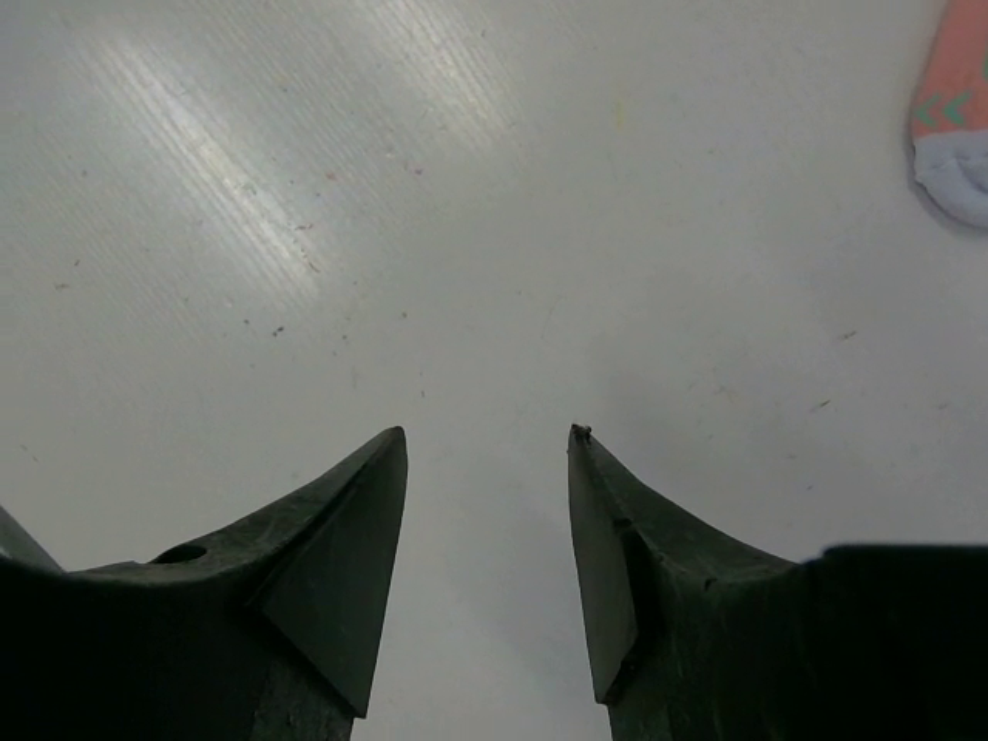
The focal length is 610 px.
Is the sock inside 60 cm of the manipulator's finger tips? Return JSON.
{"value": true}
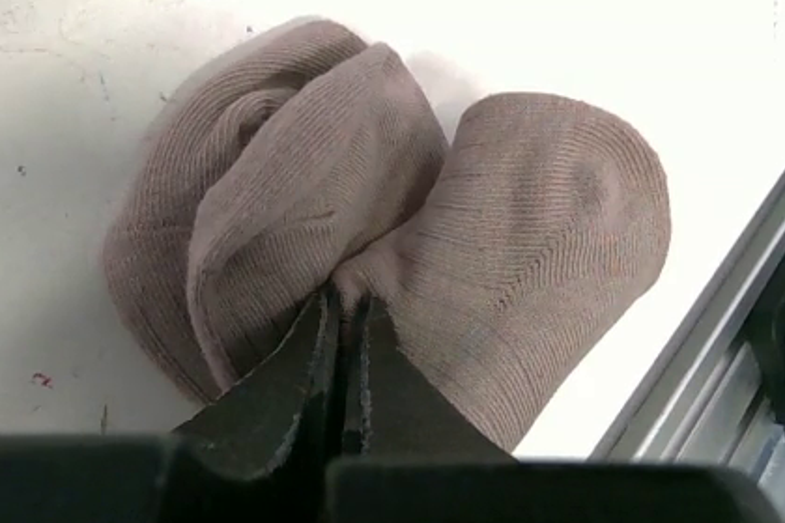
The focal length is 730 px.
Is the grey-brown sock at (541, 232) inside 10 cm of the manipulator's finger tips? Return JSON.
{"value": true}
